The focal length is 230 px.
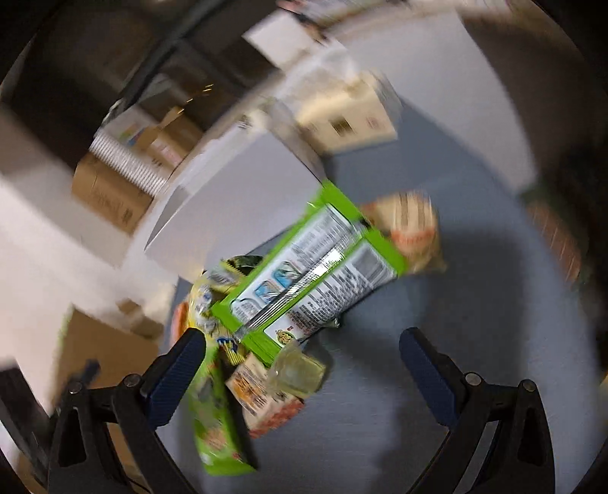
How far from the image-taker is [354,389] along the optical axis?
151 millimetres

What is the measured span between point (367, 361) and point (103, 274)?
1.188 meters

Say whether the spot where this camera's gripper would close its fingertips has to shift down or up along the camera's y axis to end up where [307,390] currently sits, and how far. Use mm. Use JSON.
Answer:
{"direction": "down", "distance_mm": 64}

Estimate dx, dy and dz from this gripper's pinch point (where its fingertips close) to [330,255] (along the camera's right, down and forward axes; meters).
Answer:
(0.020, -0.042, 0.032)

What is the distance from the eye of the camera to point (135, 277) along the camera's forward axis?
2.746ft

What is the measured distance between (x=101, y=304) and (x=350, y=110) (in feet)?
5.341

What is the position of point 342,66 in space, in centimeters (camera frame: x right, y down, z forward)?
(5.5, -24.9, 21.6)

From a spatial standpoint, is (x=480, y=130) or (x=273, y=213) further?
(x=480, y=130)

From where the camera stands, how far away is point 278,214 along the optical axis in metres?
0.279

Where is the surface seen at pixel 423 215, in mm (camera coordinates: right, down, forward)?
(98, -37, 164)

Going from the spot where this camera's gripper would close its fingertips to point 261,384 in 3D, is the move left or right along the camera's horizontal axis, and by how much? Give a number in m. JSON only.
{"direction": "left", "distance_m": 0.035}

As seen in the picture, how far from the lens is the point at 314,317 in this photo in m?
0.174

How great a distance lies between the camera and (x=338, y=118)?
0.848 ft

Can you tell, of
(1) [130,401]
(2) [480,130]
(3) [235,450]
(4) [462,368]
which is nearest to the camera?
(1) [130,401]

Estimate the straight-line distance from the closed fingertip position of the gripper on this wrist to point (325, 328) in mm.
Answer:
73

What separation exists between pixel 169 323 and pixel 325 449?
398 mm

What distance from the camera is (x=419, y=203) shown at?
6.82 inches

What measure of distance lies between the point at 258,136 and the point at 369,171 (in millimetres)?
138

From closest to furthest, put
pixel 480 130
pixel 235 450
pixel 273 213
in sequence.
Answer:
pixel 235 450, pixel 273 213, pixel 480 130

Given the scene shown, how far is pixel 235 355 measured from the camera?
0.708 ft

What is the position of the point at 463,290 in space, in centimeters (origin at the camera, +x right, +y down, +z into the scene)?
(11.6, 1.9, 13.6)

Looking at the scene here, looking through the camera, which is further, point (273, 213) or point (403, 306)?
point (273, 213)

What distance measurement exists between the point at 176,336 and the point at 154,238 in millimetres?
156

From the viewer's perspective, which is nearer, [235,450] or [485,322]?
[485,322]

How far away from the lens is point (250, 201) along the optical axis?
0.259 meters

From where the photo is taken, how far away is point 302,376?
0.545 ft

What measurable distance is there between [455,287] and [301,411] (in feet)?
0.505
